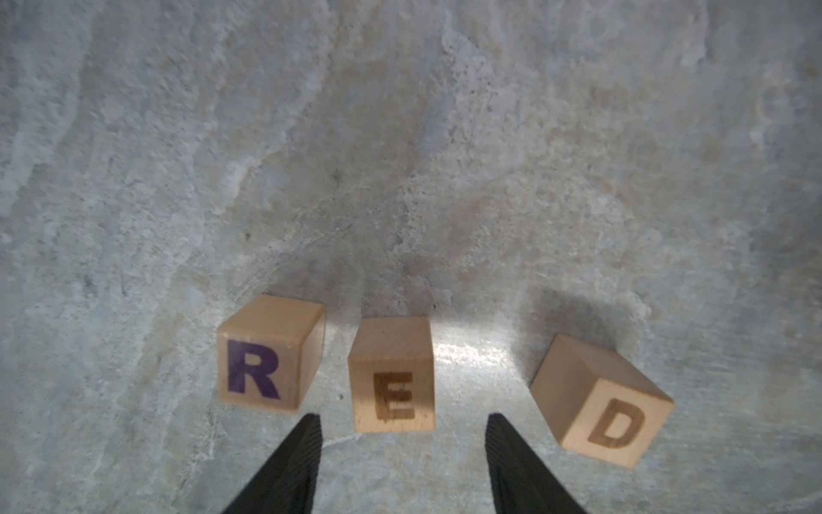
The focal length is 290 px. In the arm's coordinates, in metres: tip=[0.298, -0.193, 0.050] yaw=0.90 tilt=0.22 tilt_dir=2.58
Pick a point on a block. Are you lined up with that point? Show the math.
Block: at (603, 407)
Going straight down, the gripper lands at: (405, 408)
Offset right in the image ≈ 0.070 m
Offset up in the image ≈ 0.000 m
Image right, in the arm's axes = (cos(yaw), sin(yaw)) = (cos(0.90), sin(0.90)) = (0.622, 0.783)
Image up, in the arm's axes = (-sin(yaw), cos(yaw)) = (-0.783, 0.622)
Move = offset right × image right + offset up × image up = 0.070 × (0.622, 0.783) + 0.000 × (-0.783, 0.622) = (0.044, 0.055) m
New position = tip + move = (0.298, -0.193) + (0.044, 0.055) = (0.342, -0.138) m
Length of the move = √(0.044² + 0.055²) = 0.070 m
Lined up (within 0.02 m)? 0.070 ≥ 0.02, so no
